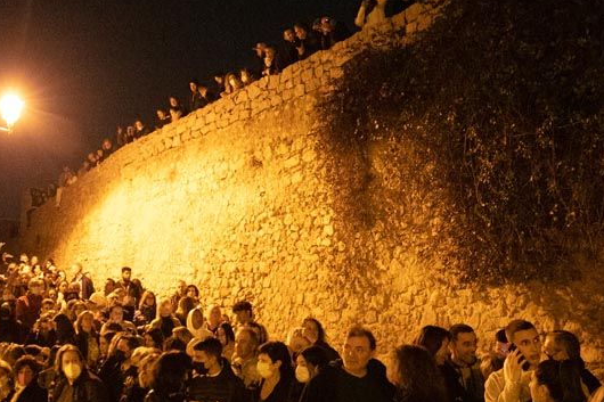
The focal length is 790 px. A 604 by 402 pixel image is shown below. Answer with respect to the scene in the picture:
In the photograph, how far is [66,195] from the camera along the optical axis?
1009 inches

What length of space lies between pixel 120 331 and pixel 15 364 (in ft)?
7.58

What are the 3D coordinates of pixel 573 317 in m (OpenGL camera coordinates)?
(3.10, -1.36, -9.47)

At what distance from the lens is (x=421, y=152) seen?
36.7 feet

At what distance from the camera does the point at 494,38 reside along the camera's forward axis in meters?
9.75

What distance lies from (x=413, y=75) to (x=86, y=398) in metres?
7.11

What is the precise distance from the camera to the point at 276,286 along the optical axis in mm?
15157

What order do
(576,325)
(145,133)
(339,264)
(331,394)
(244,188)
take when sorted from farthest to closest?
1. (145,133)
2. (244,188)
3. (339,264)
4. (576,325)
5. (331,394)

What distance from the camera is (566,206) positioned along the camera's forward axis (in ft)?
30.5

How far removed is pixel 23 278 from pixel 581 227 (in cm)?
1404

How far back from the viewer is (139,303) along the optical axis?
15.3m

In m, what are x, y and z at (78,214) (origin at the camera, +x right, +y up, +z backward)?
(-7.07, -0.43, -24.34)

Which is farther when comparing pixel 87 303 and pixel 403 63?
pixel 87 303

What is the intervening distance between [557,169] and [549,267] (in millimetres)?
1243

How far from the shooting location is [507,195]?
9695mm

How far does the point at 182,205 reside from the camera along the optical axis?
18.8 meters

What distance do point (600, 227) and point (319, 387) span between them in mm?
5133

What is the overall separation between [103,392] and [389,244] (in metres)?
6.63

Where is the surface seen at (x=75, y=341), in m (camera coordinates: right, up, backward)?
(-3.25, -2.01, -10.99)

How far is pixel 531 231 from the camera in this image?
970 cm

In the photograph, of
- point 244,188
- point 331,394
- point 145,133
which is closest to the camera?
point 331,394

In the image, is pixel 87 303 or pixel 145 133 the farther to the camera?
pixel 145 133

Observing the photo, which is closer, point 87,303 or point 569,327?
point 569,327
